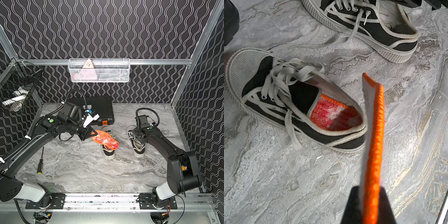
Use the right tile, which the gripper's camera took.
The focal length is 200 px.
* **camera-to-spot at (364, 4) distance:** 354 millimetres
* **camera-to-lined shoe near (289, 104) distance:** 297 millimetres
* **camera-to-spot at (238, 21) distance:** 335 millimetres
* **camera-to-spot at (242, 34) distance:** 362 millimetres
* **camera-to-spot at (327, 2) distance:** 378 millimetres
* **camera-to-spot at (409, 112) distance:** 381 millimetres
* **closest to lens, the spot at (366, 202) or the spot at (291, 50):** the spot at (366, 202)
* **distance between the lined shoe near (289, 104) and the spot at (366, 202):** 234 millimetres
